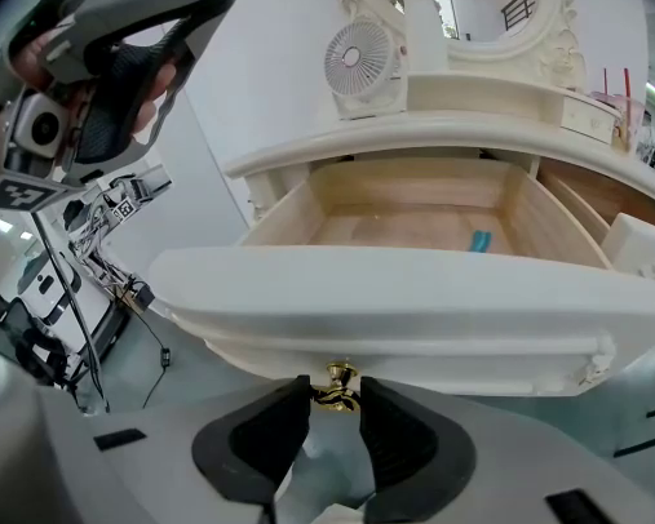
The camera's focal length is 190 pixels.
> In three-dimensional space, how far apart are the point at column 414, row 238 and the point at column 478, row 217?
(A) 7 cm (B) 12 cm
(B) 12 cm
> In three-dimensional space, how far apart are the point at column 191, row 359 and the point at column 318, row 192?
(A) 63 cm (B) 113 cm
(B) 113 cm
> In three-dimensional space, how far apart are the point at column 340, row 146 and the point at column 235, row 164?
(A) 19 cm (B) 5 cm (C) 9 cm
(A) 19 cm
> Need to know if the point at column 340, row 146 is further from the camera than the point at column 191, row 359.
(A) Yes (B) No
(B) No
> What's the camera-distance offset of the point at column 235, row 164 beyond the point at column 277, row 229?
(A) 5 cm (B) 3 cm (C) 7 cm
(C) 7 cm
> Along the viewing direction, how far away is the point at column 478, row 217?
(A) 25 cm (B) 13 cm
(A) 25 cm
